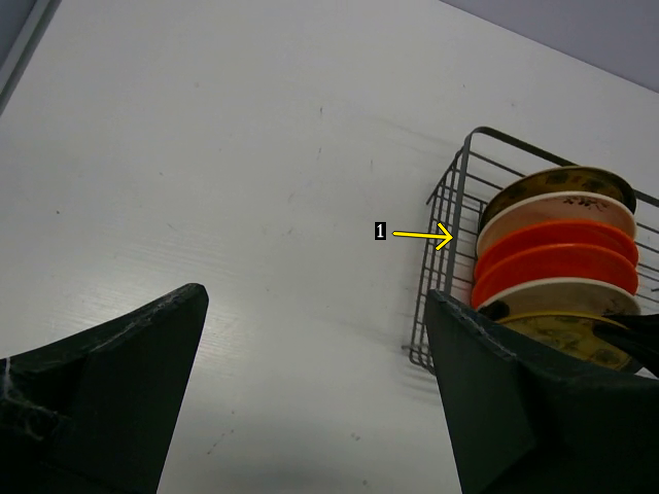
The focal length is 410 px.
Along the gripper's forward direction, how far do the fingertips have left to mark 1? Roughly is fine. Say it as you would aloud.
twenty-three centimetres
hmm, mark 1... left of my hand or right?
right
